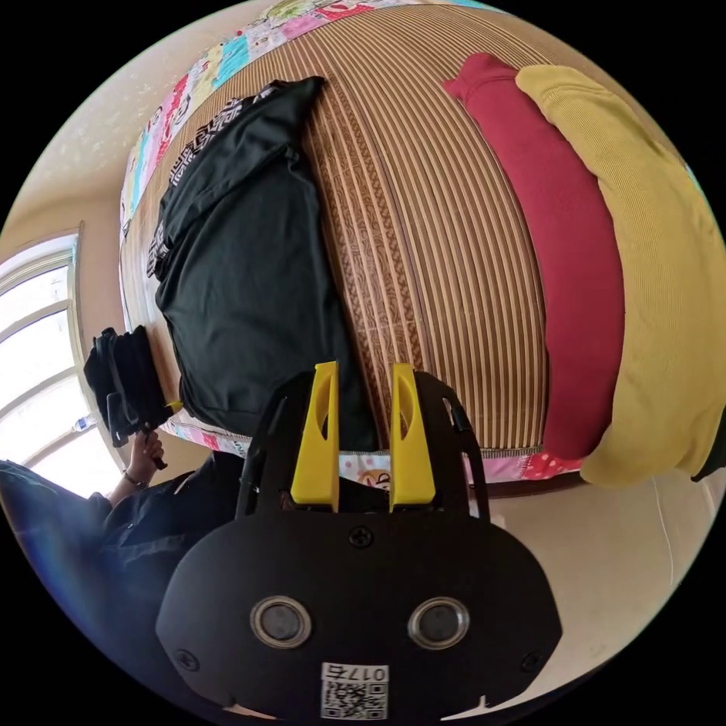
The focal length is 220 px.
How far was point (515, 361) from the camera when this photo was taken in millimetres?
164

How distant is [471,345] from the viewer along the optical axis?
0.178m

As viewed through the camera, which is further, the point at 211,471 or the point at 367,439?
the point at 211,471

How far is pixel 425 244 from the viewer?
0.559 feet

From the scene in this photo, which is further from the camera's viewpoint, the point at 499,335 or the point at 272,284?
the point at 272,284

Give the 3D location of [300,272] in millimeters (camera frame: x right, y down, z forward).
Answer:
(-64, -94, 210)

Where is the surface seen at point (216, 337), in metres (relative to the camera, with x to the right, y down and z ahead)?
(-0.228, -0.042, 0.293)

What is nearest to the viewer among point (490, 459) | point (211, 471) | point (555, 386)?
point (555, 386)

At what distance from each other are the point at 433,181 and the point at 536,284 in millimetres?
127

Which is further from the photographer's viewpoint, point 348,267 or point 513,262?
point 348,267

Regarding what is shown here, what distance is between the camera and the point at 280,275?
8.65 inches

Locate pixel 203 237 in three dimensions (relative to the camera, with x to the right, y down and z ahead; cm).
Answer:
(-24.4, -19.4, 24.7)

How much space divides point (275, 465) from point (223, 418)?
0.364 m

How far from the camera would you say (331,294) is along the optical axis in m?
0.204

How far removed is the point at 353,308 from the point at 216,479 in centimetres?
48.4

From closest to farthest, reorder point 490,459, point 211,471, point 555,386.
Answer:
point 555,386
point 490,459
point 211,471

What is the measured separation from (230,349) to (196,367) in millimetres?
141

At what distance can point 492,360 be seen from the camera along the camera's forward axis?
0.173 metres

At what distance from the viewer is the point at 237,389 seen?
30.2 cm

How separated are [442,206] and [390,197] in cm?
4.9

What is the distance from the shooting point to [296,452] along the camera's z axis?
0.071 meters

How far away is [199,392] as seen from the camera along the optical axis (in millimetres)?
366

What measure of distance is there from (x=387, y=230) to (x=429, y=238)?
0.129ft
